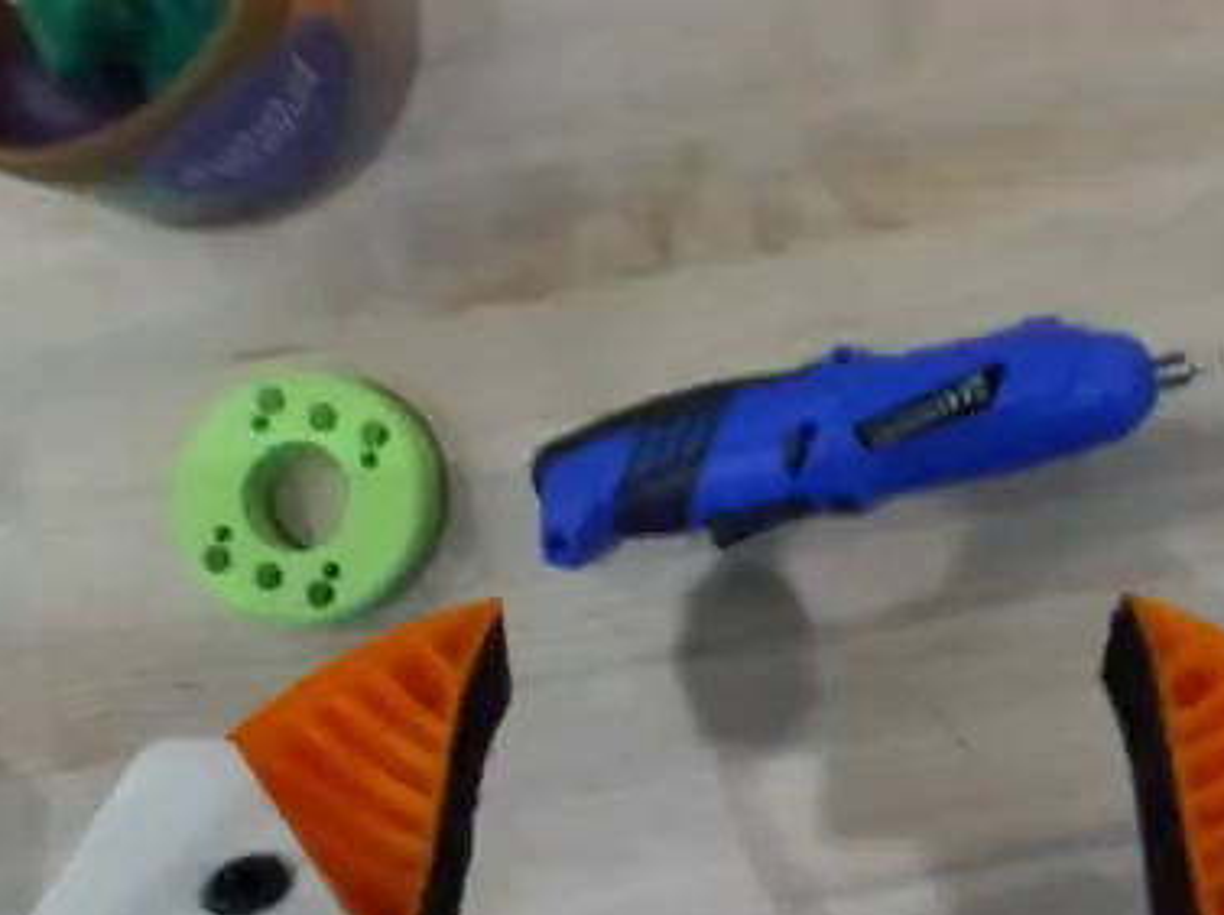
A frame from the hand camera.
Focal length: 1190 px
The longest measurement of the screwdriver is around 0.197 m.
A grasp on the screwdriver requires a jaw opening of about 0.049 m.
